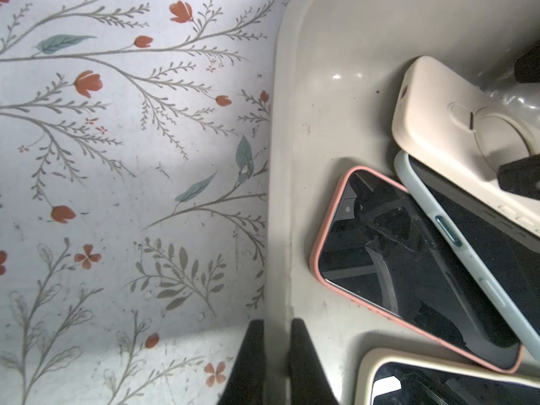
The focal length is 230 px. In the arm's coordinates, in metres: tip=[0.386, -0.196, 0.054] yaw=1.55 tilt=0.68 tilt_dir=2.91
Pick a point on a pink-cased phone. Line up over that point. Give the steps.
Pink-cased phone: pixel (342, 182)
Where the gripper would land: (274, 331)
Gap right in the image ≈ 0.048 m
Gap up in the image ≈ 0.070 m
Image right, in the arm's axes = (cos(yaw), sin(yaw)) = (cos(1.55), sin(1.55)) = (0.021, 1.000)
Image up, in the arm's axes = (-sin(yaw), cos(yaw)) = (-1.000, 0.021)
Move = gap right · image right + gap up · image up = 0.048 · (0.021, 1.000) + 0.070 · (-1.000, 0.021) = (-0.069, 0.049) m
New position = tip + move = (0.386, -0.196) + (-0.069, 0.049) = (0.317, -0.147) m
Length of the move = √((-0.069)² + 0.049²) = 0.085 m
Lined up before moving (within 0.02 m)? 0.085 ≥ 0.02, so no
